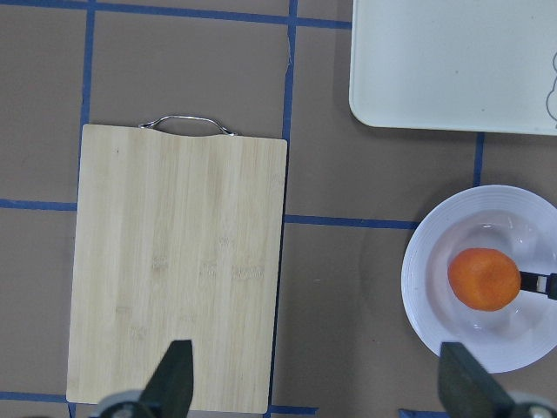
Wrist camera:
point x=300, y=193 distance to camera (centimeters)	49.9
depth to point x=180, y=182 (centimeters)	48.8
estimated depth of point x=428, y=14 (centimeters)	49.3
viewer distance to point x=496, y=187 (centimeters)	47.7
